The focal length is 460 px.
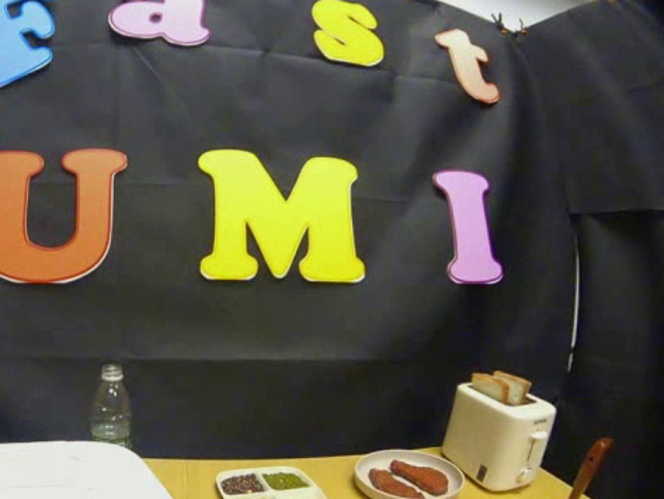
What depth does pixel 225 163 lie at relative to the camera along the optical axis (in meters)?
0.81

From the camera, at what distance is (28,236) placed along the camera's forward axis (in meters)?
0.65

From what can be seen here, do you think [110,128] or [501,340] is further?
[501,340]

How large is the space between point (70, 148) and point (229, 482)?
70.9 centimetres

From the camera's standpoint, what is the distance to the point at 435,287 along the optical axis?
950 mm

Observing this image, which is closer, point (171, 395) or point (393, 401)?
point (171, 395)

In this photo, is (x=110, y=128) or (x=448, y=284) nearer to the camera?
(x=110, y=128)

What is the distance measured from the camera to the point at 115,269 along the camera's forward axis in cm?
71.1

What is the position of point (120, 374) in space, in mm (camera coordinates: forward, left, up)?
(527, 278, -190)

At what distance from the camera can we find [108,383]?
0.52m

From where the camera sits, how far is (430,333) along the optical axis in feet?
3.11

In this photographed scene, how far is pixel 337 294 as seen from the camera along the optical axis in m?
0.88

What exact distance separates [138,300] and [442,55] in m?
0.99

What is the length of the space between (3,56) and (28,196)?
0.36 metres

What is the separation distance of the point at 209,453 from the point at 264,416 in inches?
5.30

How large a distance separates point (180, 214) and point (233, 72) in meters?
0.36

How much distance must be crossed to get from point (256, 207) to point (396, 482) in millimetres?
589

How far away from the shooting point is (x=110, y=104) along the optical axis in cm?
73.9

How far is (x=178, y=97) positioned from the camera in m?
0.79

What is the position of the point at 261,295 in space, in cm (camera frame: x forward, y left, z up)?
(81.6, 12.9, -9.7)

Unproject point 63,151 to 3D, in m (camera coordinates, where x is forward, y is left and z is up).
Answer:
(0.696, 0.460, 0.223)
